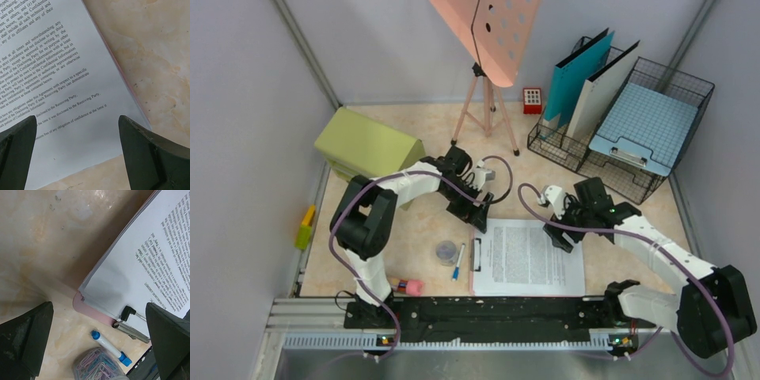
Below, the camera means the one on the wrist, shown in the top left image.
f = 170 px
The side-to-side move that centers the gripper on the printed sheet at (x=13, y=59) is 6.5 cm to the left.
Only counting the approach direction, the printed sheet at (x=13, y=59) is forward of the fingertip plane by 5.9 cm.
